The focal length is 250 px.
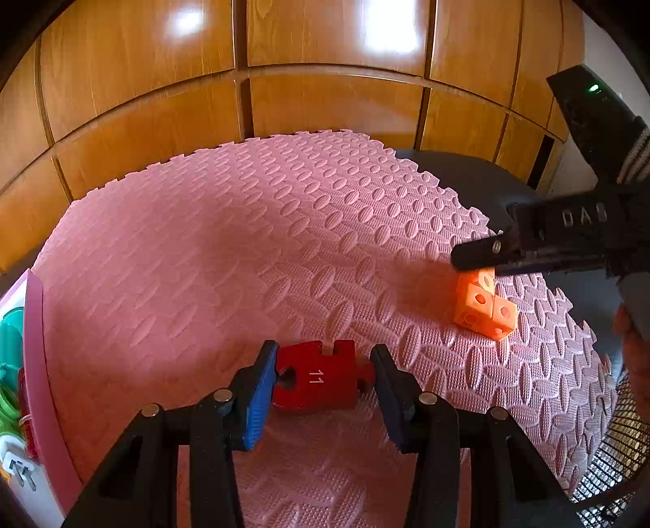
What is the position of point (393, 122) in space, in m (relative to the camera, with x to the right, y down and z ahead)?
(0.154, -0.350, 0.448)

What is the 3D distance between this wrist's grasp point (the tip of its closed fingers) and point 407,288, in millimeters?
73

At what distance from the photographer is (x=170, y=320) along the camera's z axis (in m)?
0.14

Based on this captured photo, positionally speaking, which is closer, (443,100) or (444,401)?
(444,401)

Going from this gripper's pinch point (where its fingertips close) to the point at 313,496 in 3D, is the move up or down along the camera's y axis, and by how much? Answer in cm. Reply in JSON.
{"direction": "down", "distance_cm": 5.8}

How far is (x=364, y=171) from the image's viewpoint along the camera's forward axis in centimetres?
28.7

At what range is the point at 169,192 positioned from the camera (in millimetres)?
247

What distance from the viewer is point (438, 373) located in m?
0.12

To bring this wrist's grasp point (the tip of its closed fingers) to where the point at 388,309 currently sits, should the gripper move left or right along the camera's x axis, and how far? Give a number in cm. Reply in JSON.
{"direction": "right", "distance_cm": 4.1}

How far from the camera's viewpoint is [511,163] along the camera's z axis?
657 mm

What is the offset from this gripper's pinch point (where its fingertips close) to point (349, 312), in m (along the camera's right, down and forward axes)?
(0.016, -0.017, 0.018)

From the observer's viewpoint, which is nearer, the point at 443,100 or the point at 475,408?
the point at 475,408

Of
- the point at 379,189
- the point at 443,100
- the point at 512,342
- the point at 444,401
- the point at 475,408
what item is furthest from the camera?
the point at 443,100

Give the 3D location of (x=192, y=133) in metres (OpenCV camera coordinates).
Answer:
(-0.224, -0.257, 0.328)

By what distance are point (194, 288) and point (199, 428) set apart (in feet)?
0.39

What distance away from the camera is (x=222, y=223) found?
20.5cm

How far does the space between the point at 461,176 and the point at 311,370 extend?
1.476ft

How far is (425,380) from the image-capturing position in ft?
0.39

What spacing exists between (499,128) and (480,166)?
292 millimetres

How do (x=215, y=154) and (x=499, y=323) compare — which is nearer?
(x=499, y=323)

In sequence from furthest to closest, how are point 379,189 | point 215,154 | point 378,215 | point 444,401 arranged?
point 215,154 > point 379,189 > point 378,215 > point 444,401

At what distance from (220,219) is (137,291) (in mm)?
97

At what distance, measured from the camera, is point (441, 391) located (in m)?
0.12

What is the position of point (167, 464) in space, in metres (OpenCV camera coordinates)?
(-0.045, 0.053, 0.047)

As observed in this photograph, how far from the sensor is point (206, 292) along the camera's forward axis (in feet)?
0.50

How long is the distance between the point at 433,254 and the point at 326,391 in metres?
0.14

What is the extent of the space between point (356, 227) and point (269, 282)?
0.09 m
